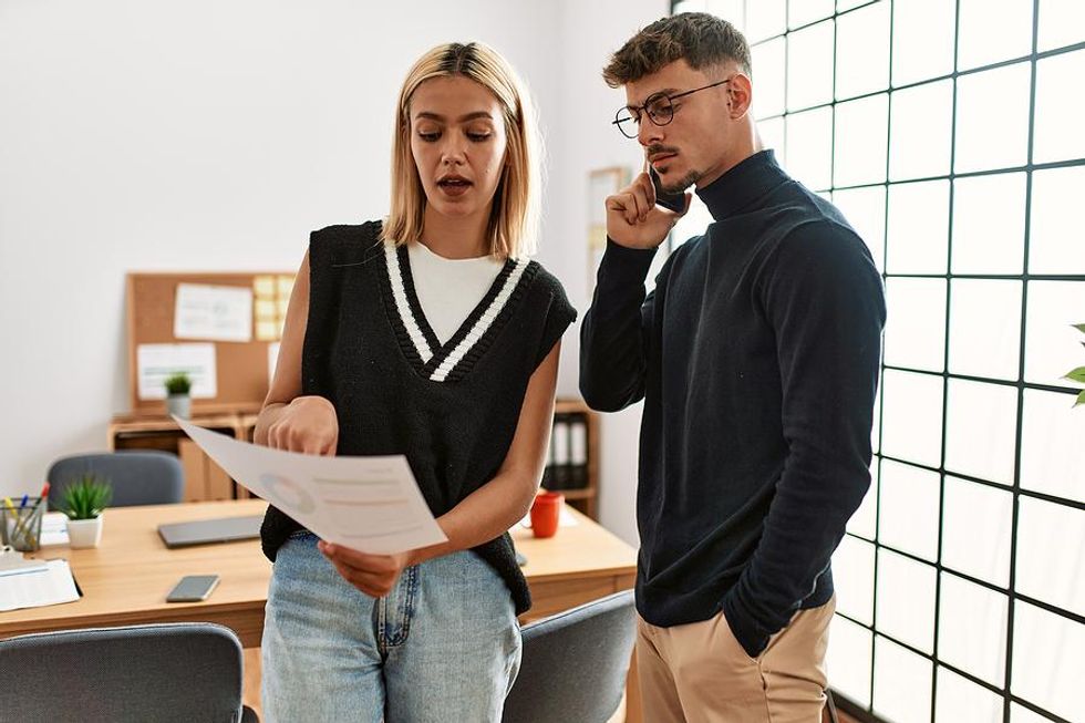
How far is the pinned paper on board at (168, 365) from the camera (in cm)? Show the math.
Edge pixels: (136, 372), (216, 372)
Actual size ≈ 36.5 cm
Apparent size = 216 - 136 = 80 px
Focal length ≈ 990 px
Depth = focal length * actual size / apparent size = 990 * 36.5 / 80 = 451.7 cm
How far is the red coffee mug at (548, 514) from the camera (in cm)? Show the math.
Edge pixels: (549, 491), (540, 538)
Actual size ≈ 12.3 cm
Apparent size = sqrt((549 - 540)^2 + (538 - 491)^2) = 48 px
Depth = focal length * actual size / apparent size = 990 * 12.3 / 48 = 253.7 cm
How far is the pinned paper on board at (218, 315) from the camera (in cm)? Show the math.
Edge pixels: (174, 312), (252, 312)
Actual size ≈ 35.8 cm
Apparent size = 252 - 174 = 78 px
Depth = focal length * actual size / apparent size = 990 * 35.8 / 78 = 454.4 cm
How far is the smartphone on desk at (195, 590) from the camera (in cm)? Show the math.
Edge pixels: (165, 600), (219, 577)
Actual size ≈ 12.3 cm
Apparent size = sqrt((219 - 165)^2 + (600 - 577)^2) = 59 px
Depth = focal length * actual size / apparent size = 990 * 12.3 / 59 = 206.4 cm
